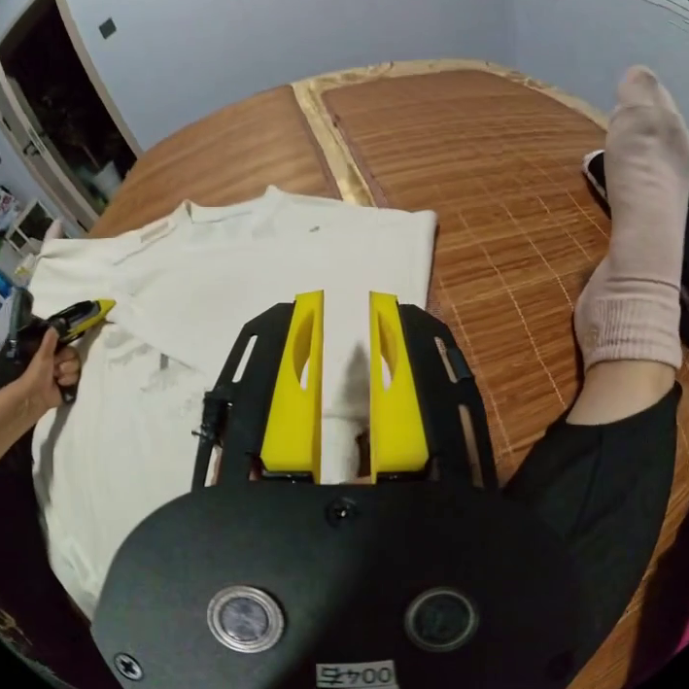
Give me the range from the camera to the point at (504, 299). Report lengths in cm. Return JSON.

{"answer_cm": 27.4}

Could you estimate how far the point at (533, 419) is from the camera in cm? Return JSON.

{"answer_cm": 22.3}

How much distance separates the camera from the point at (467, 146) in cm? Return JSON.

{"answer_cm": 41.2}

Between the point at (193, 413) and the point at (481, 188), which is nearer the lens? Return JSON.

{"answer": "point at (193, 413)"}

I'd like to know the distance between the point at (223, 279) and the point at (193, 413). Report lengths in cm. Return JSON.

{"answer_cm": 19.7}

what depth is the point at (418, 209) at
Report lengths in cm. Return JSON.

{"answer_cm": 35.4}

